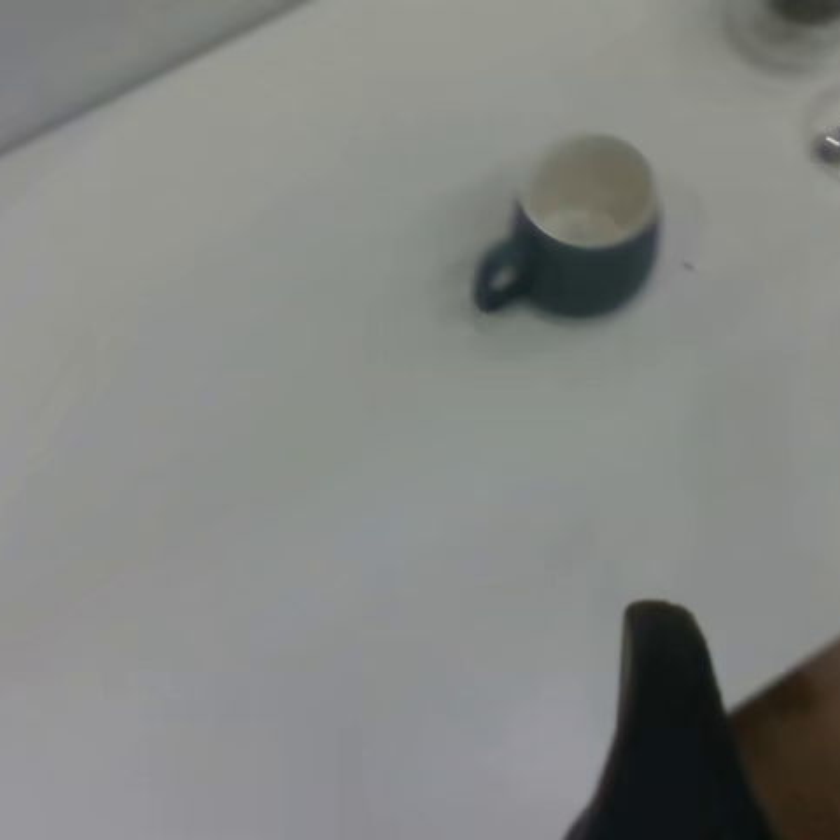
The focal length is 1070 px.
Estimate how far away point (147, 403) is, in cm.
67.0
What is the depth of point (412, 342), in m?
0.68
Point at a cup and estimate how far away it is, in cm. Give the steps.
Position in the image: (576, 258)
Edge pixels: (564, 315), (575, 137)
Span in pixels = √((575 − 564)² + (315 − 137)²) = 178 px
Actual span ≈ 10.7 cm
Distance = focal length × actual span / span in pixels = 1070 × 10.7 / 178 = 64.3 cm
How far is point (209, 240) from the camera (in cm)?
71.2
